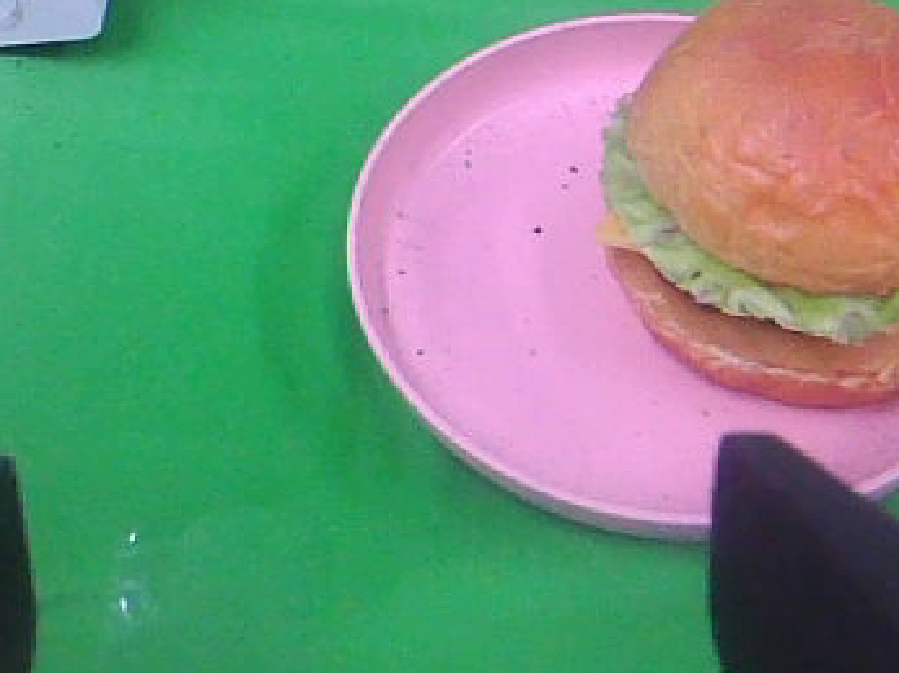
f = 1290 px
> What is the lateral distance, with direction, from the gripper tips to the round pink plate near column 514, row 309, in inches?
2.4 in to the right
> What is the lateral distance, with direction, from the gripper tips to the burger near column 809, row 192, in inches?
4.8 in to the right
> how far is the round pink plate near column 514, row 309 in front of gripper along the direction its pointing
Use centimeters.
Approx. 28.1 cm
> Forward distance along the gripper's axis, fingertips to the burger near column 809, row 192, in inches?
Approx. 8.2 in
